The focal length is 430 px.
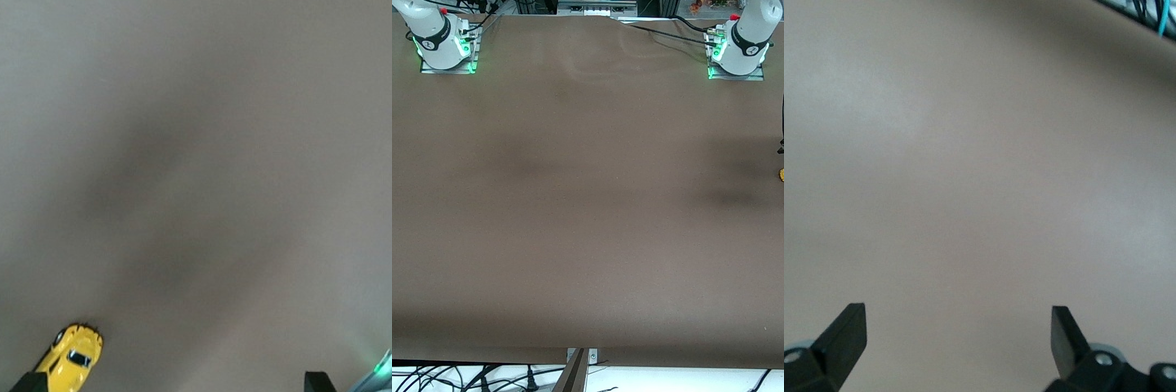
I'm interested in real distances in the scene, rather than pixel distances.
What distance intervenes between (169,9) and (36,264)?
266 millimetres

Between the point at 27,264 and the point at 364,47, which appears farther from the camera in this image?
the point at 364,47

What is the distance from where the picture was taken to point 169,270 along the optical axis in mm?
460

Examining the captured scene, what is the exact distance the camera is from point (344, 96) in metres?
0.456

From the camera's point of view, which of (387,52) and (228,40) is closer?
(228,40)

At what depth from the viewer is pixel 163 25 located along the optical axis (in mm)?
388

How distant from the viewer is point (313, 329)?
54.1 centimetres

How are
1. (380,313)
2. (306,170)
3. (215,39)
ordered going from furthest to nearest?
(380,313) > (306,170) > (215,39)

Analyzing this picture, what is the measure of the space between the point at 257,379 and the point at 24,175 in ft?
1.227

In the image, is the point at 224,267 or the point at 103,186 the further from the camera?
the point at 224,267

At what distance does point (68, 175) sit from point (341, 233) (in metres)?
0.314

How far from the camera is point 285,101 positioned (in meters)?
0.439

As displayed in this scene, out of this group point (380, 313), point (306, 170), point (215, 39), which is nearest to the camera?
point (215, 39)

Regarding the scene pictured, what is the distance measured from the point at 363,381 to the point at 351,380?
0.022 m

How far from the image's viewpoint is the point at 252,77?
423 mm

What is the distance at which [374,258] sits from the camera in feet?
1.749

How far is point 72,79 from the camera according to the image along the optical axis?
1.247 ft

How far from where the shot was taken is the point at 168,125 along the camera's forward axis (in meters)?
0.414

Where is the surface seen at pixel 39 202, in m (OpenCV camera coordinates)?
(-0.145, 0.006, 0.403)

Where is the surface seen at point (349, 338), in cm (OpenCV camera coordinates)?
(20.4, 19.1, 56.4)

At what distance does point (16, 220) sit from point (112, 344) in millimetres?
172

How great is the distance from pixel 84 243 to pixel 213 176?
0.476 ft

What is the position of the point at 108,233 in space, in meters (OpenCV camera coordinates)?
(-0.086, 0.037, 0.430)
